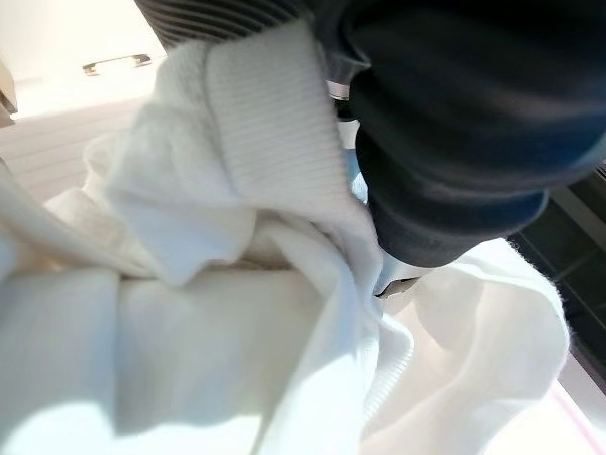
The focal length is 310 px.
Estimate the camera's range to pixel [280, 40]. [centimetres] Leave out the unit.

5.7

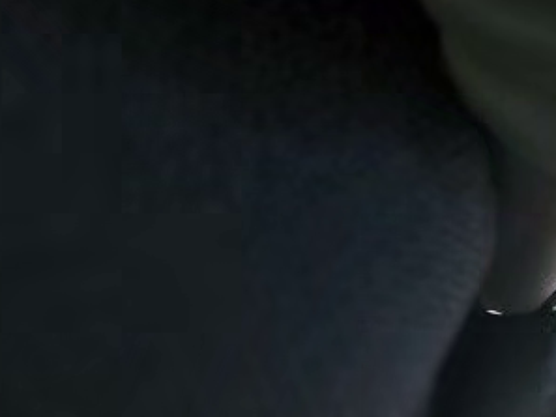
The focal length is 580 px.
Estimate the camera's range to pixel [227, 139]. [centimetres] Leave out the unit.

7.1

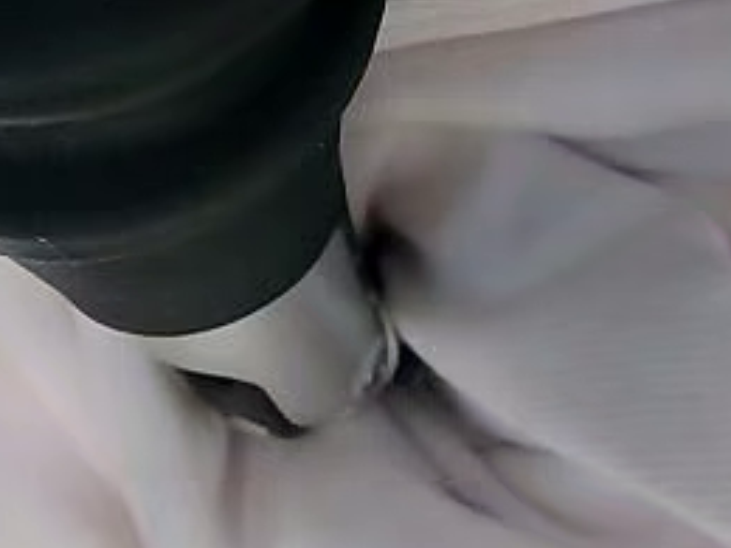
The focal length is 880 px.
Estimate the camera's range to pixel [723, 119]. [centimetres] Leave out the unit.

7.2

